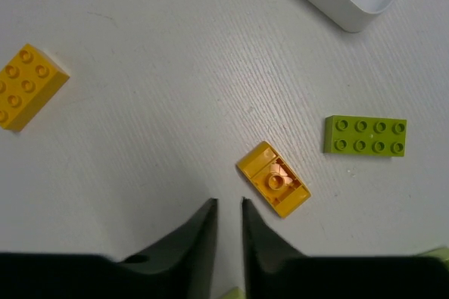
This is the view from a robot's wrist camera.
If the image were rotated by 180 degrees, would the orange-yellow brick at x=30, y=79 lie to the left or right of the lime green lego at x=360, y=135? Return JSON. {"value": "right"}
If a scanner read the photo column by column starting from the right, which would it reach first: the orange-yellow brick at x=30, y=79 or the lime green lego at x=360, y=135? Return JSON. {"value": "the lime green lego"}
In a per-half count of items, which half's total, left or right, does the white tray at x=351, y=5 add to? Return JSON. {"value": "right"}
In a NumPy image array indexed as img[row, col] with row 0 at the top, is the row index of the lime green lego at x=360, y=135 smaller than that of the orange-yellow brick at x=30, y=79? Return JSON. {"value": "no"}
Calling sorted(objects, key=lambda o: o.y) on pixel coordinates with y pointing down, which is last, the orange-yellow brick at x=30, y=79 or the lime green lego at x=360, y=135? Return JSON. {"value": "the lime green lego"}
